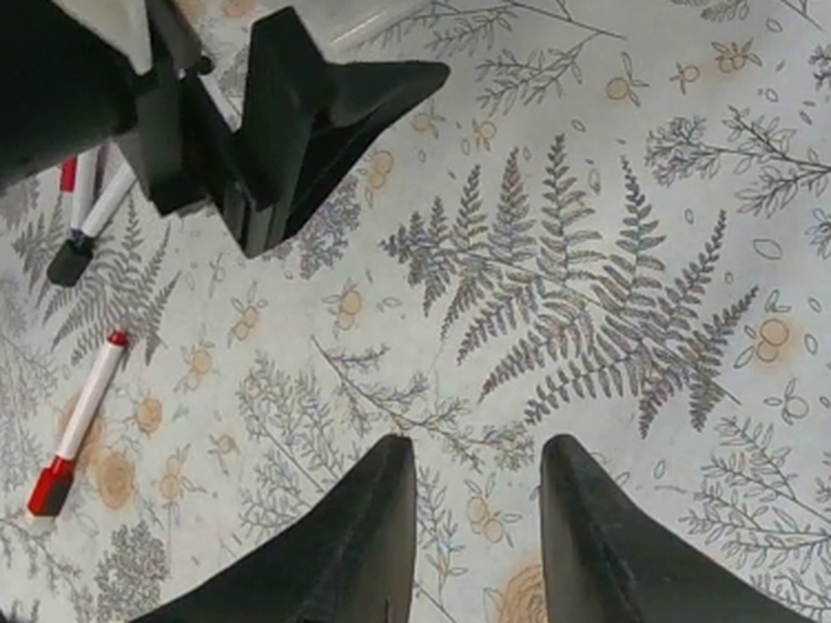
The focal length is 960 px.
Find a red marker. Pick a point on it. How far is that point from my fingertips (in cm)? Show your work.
Where the fingertips would meet: at (475, 455), depth ≈ 14.9 cm
Red marker: at (58, 479), depth ≈ 49.0 cm
Forward = object depth - fingertip depth = 49.0 - 14.9 = 34.1 cm
Right of the fingertips ≈ -21.6 cm
Down from the fingertips ≈ 5.5 cm
Distance = sqrt(forward^2 + right^2 + down^2) = sqrt(34.1^2 + (-21.6)^2 + 5.5^2) = 40.7 cm
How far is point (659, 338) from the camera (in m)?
0.321
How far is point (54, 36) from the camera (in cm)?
20.5
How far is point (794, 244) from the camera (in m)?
0.299
